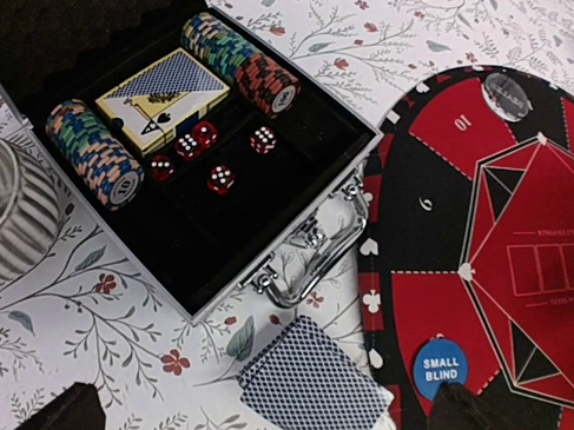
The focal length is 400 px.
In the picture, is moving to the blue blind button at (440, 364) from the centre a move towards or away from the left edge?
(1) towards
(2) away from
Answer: 2
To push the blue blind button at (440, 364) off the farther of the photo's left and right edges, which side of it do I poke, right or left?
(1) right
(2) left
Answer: 1
